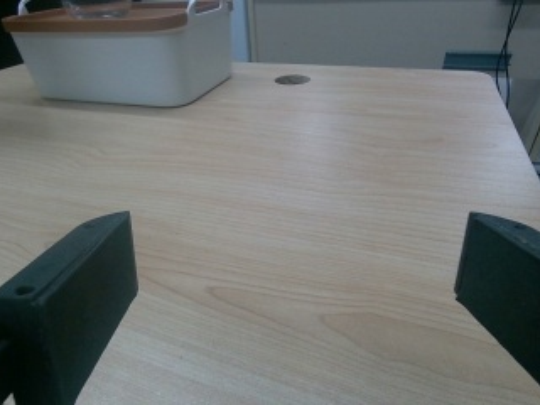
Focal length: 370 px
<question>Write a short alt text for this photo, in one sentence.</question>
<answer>A robot gripper's two dark fingers are open over a light wood-grain table with a white bin near the back.</answer>
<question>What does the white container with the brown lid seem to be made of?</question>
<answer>White plastic, or something like it</answer>
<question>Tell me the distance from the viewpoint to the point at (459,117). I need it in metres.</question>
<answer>0.456</answer>
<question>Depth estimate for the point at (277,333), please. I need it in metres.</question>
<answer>0.200</answer>
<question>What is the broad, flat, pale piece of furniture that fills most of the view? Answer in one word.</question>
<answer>Table</answer>
